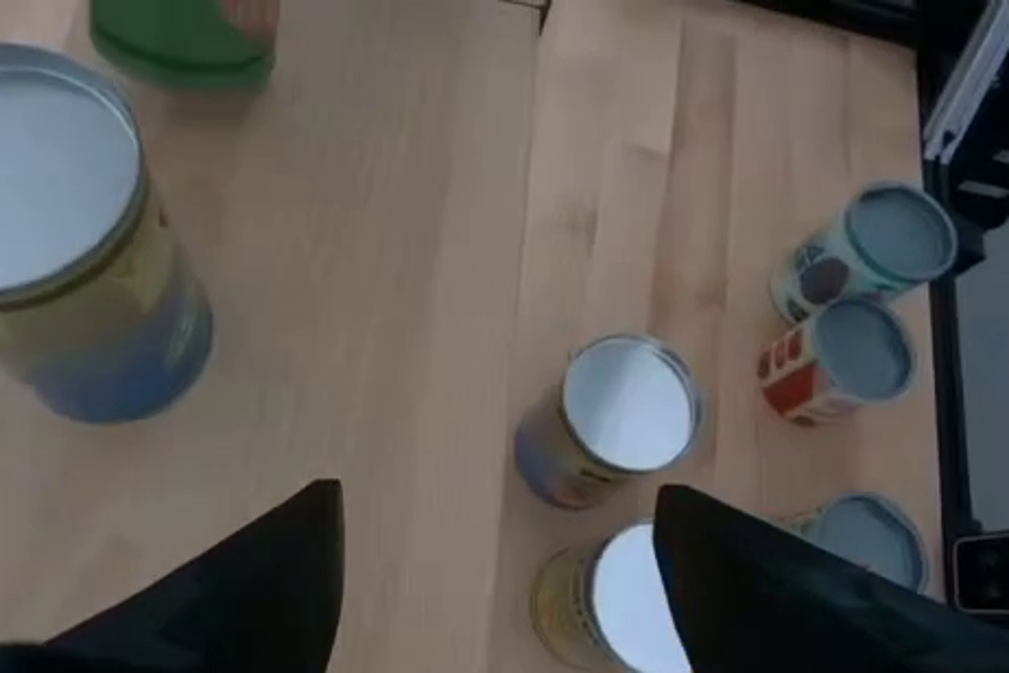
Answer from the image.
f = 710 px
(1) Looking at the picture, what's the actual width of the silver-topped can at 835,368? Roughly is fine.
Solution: Something like 6 cm.
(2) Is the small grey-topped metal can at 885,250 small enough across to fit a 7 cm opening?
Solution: yes
